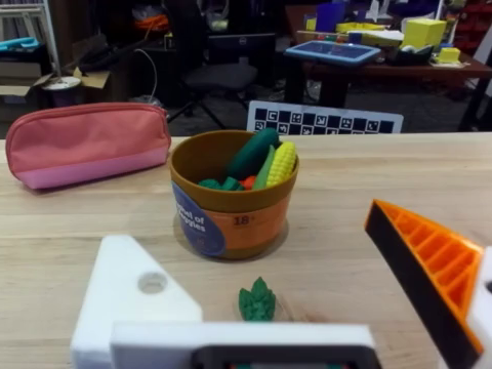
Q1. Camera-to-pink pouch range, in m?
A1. 0.551 meters.

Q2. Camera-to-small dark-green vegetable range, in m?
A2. 0.348 meters.

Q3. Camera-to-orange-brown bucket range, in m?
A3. 0.360 meters.

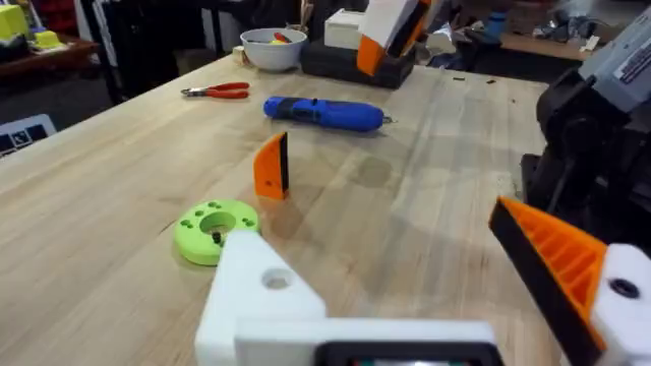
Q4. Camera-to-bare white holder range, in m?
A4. 0.118 meters.

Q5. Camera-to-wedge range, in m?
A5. 0.445 meters.

